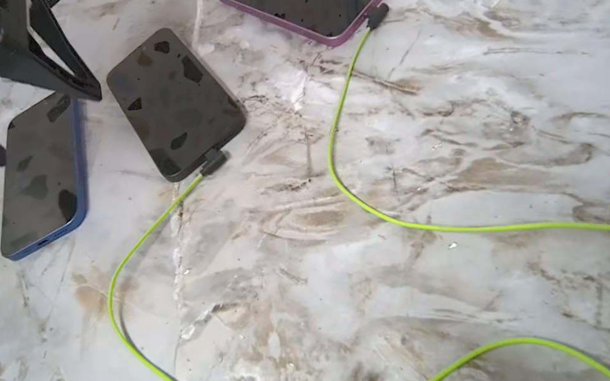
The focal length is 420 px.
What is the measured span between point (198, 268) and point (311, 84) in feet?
0.47

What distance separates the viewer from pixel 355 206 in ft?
0.80

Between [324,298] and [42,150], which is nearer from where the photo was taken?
[324,298]

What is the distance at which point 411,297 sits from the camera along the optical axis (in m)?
0.21

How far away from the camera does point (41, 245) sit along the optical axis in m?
0.30

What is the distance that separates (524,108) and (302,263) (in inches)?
5.84

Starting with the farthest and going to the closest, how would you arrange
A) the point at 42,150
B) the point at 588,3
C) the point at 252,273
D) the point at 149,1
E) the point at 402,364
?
the point at 149,1 → the point at 42,150 → the point at 588,3 → the point at 252,273 → the point at 402,364

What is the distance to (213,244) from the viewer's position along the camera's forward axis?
0.854 ft

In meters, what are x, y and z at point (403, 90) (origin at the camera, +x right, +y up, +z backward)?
(0.062, 0.058, -0.277)

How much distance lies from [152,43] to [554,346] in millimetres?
355

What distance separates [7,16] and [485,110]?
0.26 metres

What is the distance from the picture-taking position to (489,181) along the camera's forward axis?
229 mm

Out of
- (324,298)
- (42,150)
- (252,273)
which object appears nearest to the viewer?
(324,298)

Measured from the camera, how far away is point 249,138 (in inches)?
11.67

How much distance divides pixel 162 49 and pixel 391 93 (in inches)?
7.99

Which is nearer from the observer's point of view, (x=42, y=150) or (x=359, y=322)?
(x=359, y=322)

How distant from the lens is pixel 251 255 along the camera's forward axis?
24.8cm

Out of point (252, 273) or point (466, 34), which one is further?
point (466, 34)

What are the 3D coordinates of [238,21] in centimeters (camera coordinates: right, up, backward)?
(-5.7, 13.2, -36.7)

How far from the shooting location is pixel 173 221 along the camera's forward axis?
27.9 cm

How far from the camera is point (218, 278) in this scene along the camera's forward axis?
9.72 inches

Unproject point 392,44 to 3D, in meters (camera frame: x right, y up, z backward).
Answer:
(0.059, 0.092, -0.300)

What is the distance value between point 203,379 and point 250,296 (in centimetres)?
4.8
